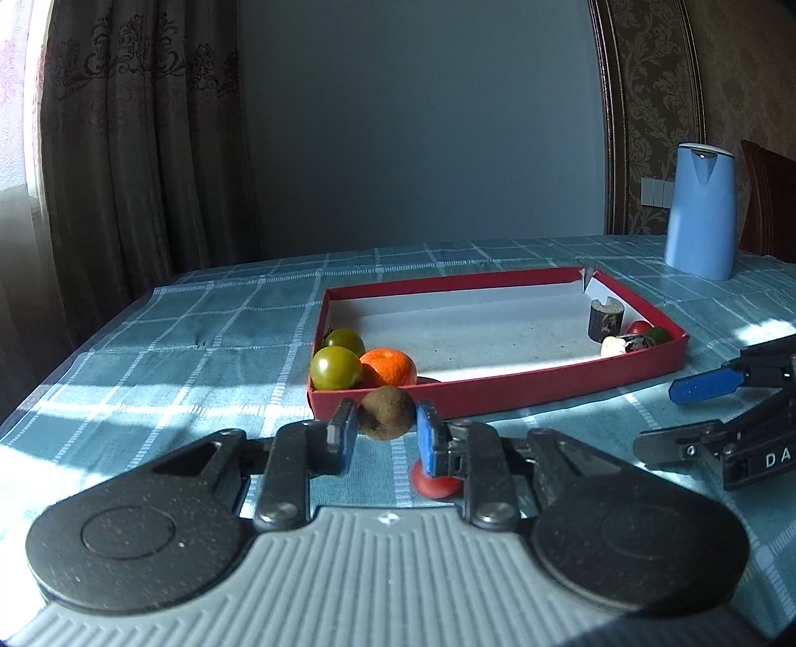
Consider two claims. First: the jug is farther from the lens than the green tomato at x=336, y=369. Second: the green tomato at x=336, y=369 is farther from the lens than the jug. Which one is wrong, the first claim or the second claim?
The second claim
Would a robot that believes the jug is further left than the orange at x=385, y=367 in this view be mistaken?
Yes
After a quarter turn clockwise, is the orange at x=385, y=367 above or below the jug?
Above
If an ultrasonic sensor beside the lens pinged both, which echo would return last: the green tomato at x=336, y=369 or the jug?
The jug
